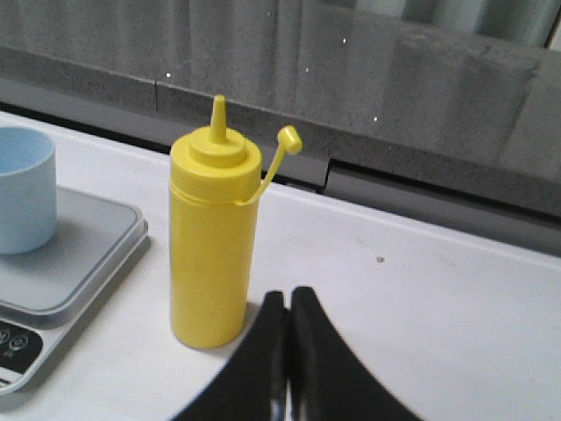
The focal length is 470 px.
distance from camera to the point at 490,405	38.0 cm
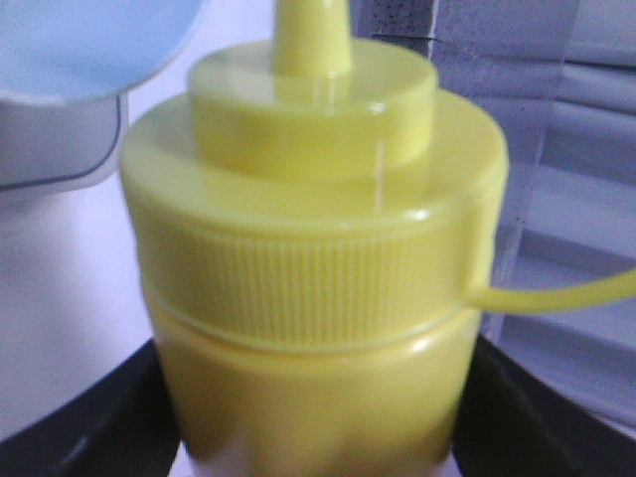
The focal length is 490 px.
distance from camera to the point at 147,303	7.9 cm
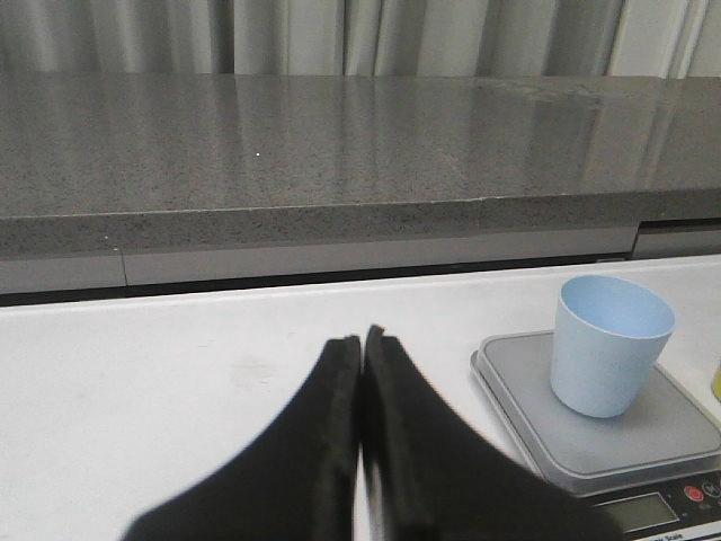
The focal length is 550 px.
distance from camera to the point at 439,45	116.0 cm
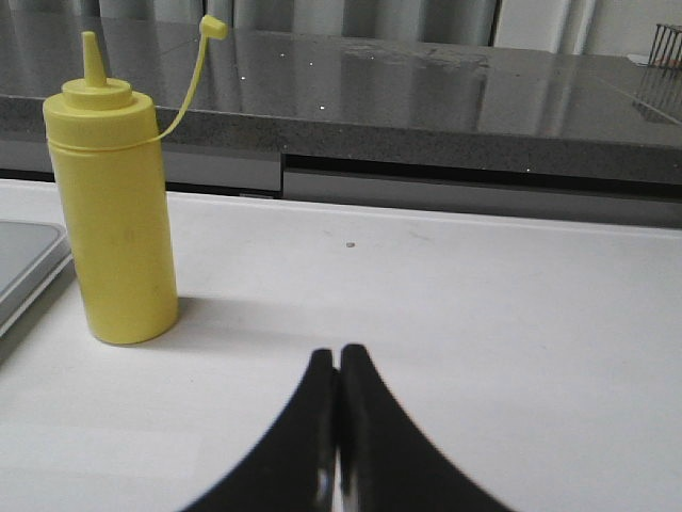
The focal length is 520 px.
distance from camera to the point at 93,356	35.7 cm
